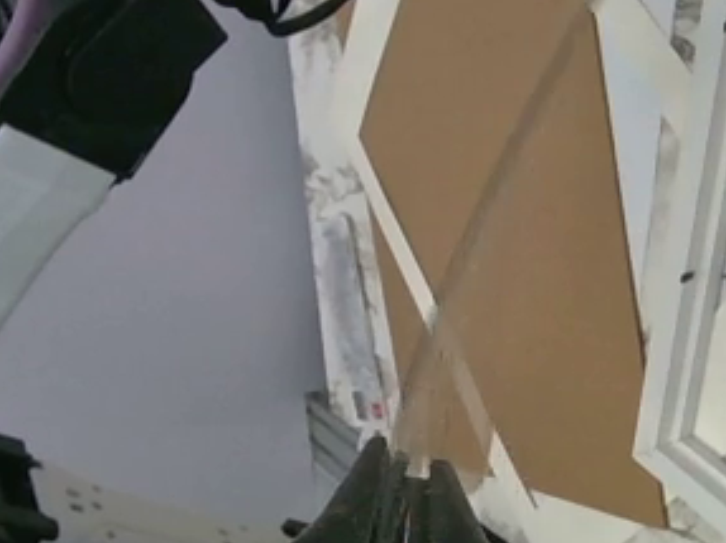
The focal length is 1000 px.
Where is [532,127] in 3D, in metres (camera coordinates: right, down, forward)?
(0.090, -0.075, 0.523)

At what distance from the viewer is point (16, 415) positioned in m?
0.868

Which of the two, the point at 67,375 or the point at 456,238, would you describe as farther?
the point at 67,375

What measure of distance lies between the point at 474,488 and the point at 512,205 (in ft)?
0.709

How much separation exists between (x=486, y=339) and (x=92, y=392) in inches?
16.66

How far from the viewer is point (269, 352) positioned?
3.101ft

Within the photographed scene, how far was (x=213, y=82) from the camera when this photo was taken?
87.9 centimetres

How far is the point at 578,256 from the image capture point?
1.653 feet

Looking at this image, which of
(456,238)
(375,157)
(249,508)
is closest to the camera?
(456,238)

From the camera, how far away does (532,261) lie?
0.545 m

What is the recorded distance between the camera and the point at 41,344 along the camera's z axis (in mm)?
864

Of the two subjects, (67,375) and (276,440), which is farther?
(276,440)

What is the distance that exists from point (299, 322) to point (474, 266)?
1.201 ft

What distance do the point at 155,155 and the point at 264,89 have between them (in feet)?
0.363

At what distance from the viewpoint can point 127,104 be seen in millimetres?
375

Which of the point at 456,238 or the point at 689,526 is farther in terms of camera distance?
the point at 456,238

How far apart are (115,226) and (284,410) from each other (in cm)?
23.7

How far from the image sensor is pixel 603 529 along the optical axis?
0.523 metres

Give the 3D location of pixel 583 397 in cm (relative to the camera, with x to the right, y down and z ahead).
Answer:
(11.8, 6.8, 52.0)

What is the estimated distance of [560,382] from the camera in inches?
21.25

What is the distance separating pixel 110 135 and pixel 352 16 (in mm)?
368

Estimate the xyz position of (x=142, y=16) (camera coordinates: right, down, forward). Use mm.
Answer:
(-75, -87, 356)

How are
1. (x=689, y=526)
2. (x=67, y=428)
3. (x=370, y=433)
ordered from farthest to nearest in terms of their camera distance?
(x=67, y=428) → (x=370, y=433) → (x=689, y=526)
